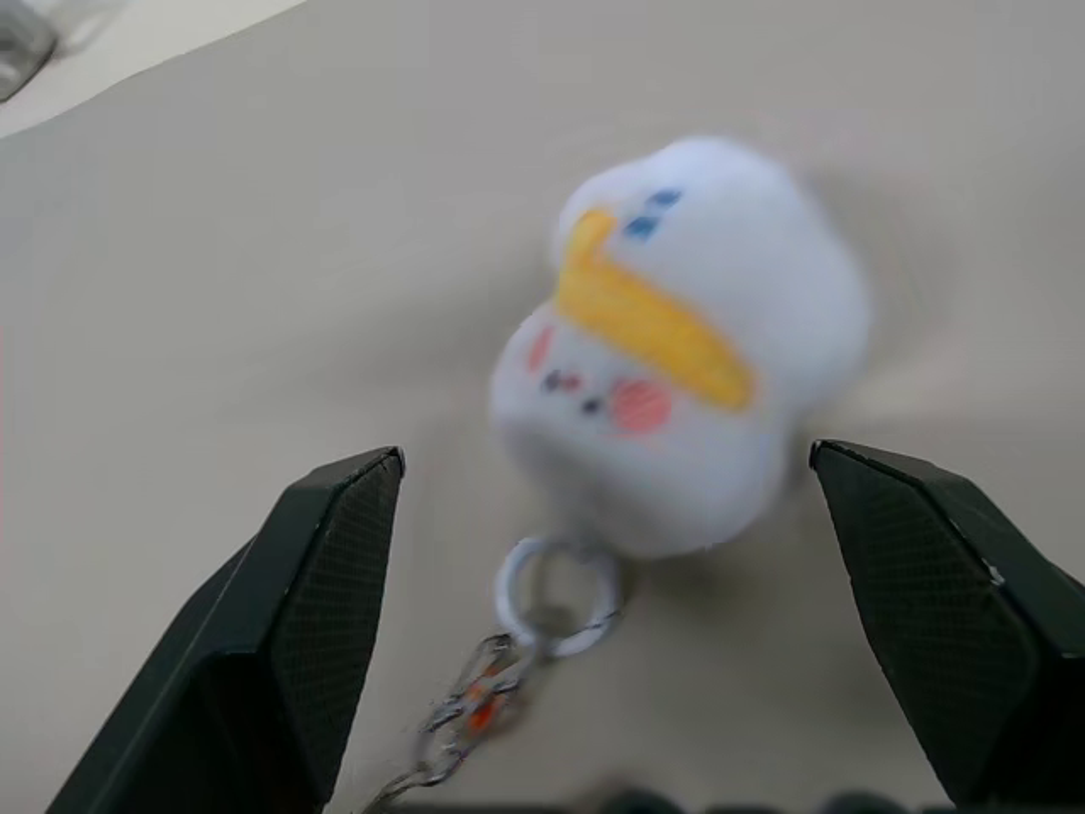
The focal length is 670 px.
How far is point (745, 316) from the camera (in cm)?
10.3
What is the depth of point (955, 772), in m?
0.071
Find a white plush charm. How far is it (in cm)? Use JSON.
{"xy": [677, 358], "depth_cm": 10.1}
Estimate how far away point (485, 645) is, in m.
0.126
